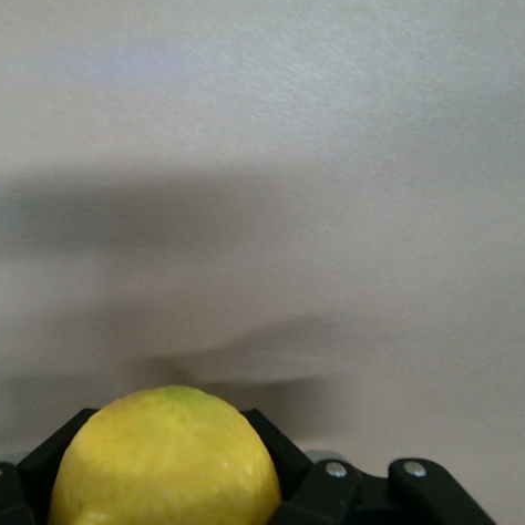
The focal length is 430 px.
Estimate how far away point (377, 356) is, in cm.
16.3
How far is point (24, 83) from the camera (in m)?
0.140
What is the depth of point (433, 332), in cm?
16.0
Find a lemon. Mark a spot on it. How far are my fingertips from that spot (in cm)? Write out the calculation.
Where the fingertips would meet: at (172, 417), depth ≈ 16.4 cm
Lemon: at (165, 476), depth ≈ 10.4 cm
Forward = object depth − fingertip depth = 10.4 − 16.4 = -6.0 cm
Right of the fingertips ≈ 0.2 cm
Down from the fingertips ≈ -0.7 cm
Distance = √(forward² + right² + down²) = √((-6.0)² + 0.2² + (-0.7)²) = 6.0 cm
